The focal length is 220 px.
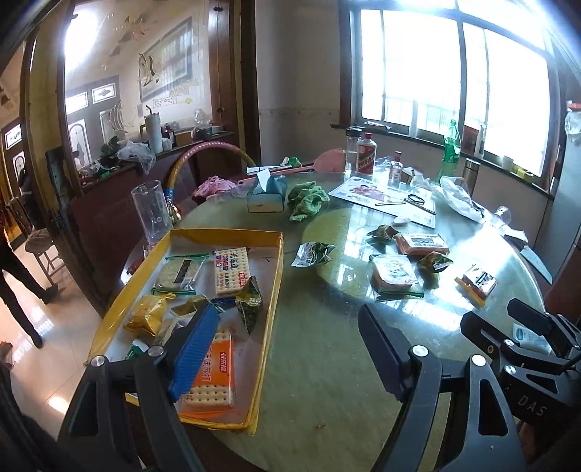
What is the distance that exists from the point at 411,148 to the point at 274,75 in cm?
129.1

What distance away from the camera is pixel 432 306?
0.32 meters

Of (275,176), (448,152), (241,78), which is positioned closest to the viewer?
(275,176)

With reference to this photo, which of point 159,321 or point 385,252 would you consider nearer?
point 159,321

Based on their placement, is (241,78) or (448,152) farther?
(241,78)

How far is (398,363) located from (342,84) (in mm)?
1801

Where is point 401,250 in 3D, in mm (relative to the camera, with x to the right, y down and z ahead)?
(219, 10, 395)

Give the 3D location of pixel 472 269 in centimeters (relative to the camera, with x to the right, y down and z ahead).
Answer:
(35.7, 4.7, 32.1)

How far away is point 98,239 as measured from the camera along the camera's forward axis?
2.918 ft

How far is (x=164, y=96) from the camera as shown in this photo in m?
1.05

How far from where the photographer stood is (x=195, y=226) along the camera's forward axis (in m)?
0.49

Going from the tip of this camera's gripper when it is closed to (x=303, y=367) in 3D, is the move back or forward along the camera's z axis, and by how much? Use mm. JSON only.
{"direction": "forward", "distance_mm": 126}

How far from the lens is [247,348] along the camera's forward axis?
24.5 cm

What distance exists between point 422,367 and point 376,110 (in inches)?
73.24

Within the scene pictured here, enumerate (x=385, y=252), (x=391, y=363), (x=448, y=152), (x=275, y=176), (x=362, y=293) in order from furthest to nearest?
1. (x=448, y=152)
2. (x=275, y=176)
3. (x=385, y=252)
4. (x=362, y=293)
5. (x=391, y=363)

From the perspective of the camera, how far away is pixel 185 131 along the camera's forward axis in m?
1.26

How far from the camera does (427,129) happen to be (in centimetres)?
128.3

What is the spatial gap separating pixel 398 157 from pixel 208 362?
863 mm

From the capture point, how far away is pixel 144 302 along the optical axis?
0.865ft

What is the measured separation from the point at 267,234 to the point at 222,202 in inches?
10.54

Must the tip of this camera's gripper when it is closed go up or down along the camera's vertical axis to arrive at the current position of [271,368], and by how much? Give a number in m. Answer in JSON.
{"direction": "down", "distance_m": 0.123}

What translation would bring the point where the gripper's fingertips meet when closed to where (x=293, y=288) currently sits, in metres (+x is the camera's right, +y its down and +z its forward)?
(0.009, 0.037, 0.240)

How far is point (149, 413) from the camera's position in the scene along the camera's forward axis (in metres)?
0.04

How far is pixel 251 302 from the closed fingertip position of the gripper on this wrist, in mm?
147

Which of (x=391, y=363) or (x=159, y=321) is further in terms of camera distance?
(x=159, y=321)

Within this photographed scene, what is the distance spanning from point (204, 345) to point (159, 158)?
1.36 metres

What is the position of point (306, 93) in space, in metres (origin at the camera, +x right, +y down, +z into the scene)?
(0.152, -1.236, 1.517)
